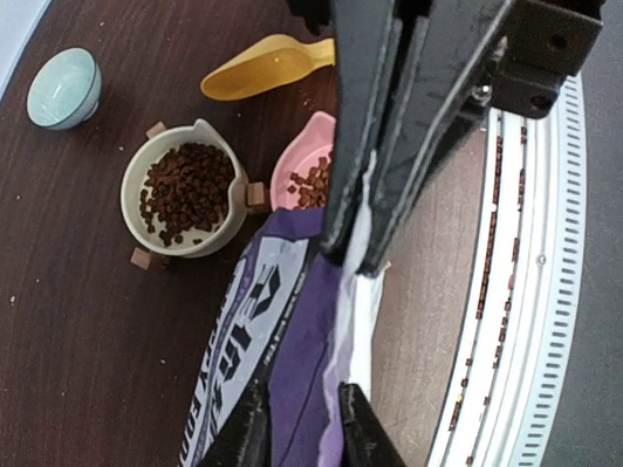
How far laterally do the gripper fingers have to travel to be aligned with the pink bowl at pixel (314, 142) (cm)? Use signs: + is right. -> +1.2
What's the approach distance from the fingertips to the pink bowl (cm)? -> 29.8
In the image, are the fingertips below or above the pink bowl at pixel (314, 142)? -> below
